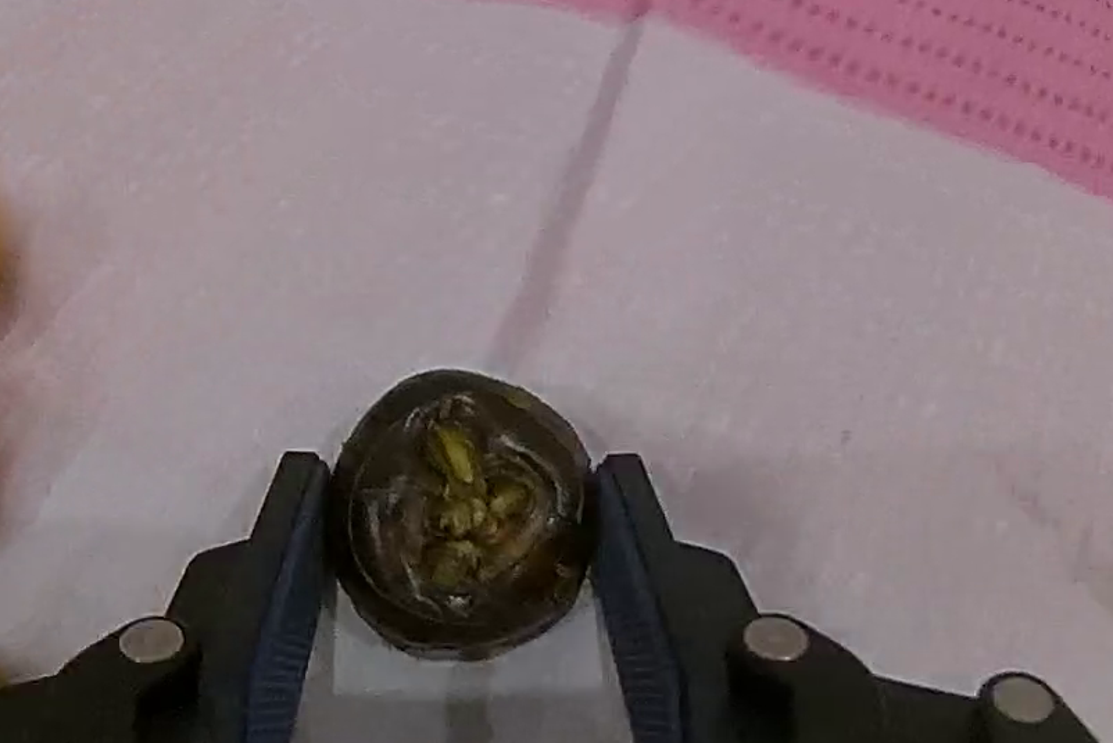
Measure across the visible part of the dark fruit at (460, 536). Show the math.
Physical span ≈ 4.2 cm
Endpoints: (460, 371), (460, 657)
Span in the image = 657 - 371 = 286 px
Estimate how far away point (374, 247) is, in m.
0.18
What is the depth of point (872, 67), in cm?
22.0
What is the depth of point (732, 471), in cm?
15.0
